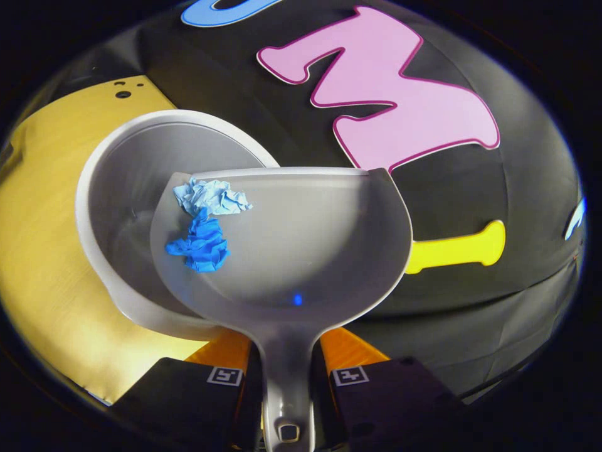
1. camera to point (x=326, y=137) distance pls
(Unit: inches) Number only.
12.4
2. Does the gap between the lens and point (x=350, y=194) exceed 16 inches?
No
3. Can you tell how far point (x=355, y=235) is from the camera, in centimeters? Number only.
17.8
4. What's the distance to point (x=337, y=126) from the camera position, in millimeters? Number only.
291
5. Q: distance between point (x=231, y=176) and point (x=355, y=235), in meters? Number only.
0.131
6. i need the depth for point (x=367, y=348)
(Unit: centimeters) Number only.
8.8
